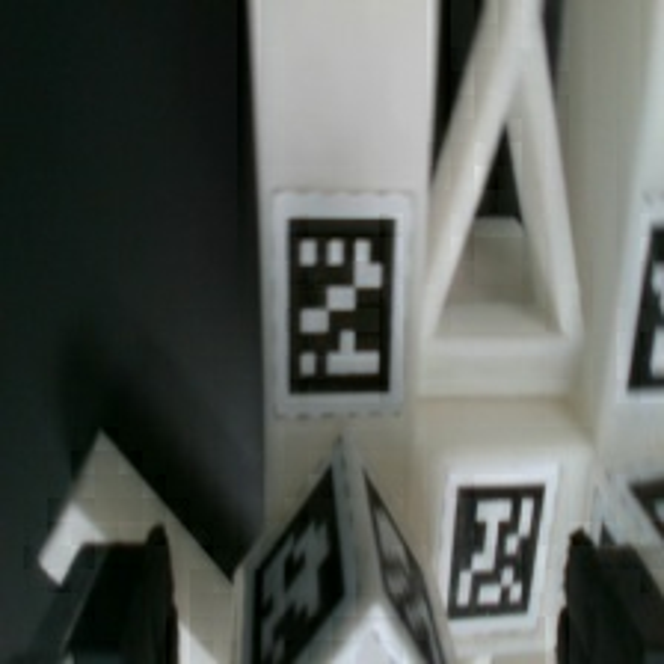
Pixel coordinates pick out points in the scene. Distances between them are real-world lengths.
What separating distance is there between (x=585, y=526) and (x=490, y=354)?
30 mm

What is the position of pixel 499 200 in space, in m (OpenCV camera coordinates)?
(0.065, -0.028, 0.186)

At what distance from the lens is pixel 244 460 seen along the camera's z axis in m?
0.207

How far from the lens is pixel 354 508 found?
74mm

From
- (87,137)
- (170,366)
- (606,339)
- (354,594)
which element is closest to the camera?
(354,594)

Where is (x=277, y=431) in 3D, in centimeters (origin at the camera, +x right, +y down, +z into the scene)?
(-1.1, 1.1, 8.9)

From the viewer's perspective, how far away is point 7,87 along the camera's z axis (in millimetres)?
165

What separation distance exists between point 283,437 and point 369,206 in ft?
0.097

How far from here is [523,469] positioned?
95 mm

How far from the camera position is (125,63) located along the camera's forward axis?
0.167m

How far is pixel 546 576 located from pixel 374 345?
5.1 cm

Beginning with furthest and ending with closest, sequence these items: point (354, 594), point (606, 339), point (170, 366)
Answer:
point (170, 366) → point (606, 339) → point (354, 594)

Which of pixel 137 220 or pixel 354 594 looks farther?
pixel 137 220

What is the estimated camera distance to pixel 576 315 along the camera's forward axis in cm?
9.9

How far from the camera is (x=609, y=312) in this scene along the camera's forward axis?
0.305 feet

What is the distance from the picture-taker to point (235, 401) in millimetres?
200

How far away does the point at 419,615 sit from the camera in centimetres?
7.3

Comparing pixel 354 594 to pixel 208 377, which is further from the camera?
pixel 208 377

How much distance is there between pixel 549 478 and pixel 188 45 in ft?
0.462

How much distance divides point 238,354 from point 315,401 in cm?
11.3

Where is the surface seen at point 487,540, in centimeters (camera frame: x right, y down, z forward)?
(3.2, 2.5, 9.8)

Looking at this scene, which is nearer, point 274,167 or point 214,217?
point 274,167

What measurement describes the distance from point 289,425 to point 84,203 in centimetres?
12.8
